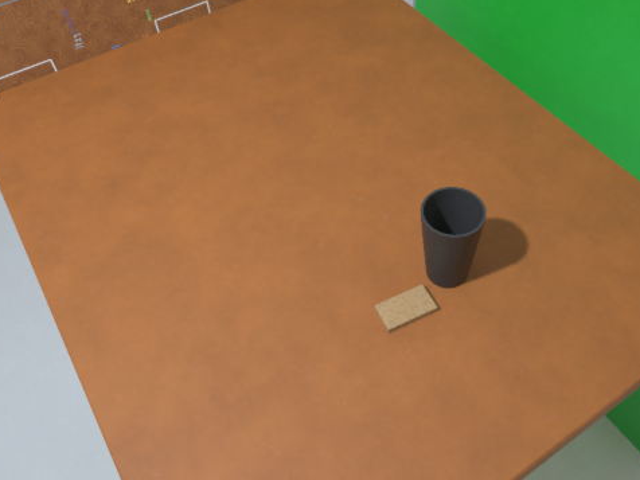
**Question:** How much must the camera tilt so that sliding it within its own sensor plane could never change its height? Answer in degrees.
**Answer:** Roughly 38 degrees

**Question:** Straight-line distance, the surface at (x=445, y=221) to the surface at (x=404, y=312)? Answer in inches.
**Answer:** Roughly 4 inches

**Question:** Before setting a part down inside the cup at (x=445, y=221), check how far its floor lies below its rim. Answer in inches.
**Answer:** Roughly 4 inches

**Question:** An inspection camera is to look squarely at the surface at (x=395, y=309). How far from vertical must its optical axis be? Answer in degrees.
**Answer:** Roughly 0 degrees

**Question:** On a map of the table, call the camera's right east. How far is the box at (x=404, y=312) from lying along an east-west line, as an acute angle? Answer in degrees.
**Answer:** Roughly 24 degrees

